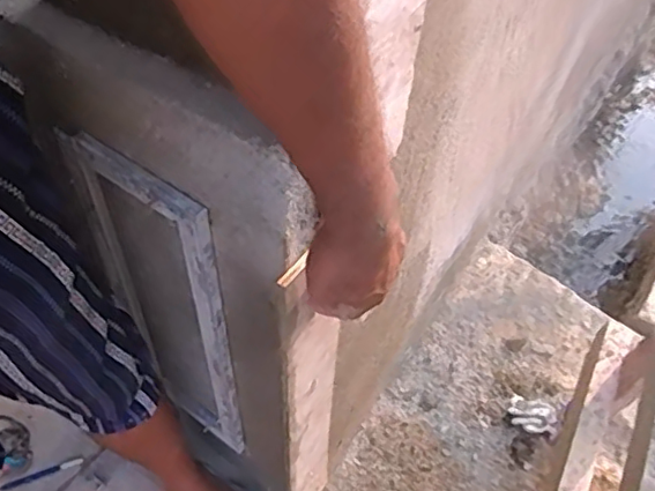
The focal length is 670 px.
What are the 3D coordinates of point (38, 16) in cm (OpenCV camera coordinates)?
(-26.9, -21.3, 61.1)

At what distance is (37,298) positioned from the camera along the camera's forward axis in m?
0.58

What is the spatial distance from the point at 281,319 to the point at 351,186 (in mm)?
231

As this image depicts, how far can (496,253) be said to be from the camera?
1.50 meters

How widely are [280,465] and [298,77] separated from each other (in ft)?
2.26

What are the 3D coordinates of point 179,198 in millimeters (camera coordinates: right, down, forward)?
(-136, -43, 606)

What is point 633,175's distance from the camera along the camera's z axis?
235.7 cm

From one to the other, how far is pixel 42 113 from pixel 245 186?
0.26m

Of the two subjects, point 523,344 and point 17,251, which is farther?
point 523,344

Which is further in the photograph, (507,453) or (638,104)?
(638,104)

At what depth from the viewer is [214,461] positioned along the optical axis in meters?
1.11

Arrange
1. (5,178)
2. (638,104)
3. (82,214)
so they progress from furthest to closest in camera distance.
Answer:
1. (638,104)
2. (82,214)
3. (5,178)

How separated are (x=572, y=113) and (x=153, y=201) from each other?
1502mm

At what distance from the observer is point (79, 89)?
61.1 centimetres

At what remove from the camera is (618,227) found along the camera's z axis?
87.18 inches

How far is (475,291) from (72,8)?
1.03m

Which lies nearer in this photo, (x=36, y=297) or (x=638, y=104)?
(x=36, y=297)

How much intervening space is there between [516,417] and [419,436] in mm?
184

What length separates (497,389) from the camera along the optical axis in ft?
4.30

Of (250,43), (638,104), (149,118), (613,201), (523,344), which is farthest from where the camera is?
(638,104)

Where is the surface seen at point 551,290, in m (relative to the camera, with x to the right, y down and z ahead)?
(0.458, 0.098, 1.480)

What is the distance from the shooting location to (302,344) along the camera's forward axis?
693 mm

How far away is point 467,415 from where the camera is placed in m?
1.28
